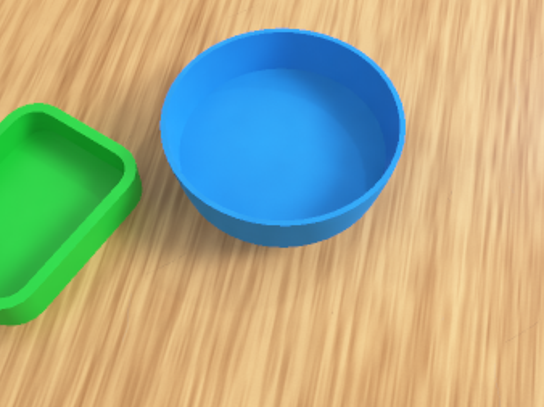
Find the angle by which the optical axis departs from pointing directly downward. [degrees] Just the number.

31

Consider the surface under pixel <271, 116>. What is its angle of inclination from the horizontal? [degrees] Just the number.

0

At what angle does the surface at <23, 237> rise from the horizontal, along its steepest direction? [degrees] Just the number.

0

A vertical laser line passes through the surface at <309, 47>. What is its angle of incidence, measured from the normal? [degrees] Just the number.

81

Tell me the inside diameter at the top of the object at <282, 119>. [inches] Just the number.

4.1

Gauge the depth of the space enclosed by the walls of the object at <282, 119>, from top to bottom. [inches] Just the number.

0.9

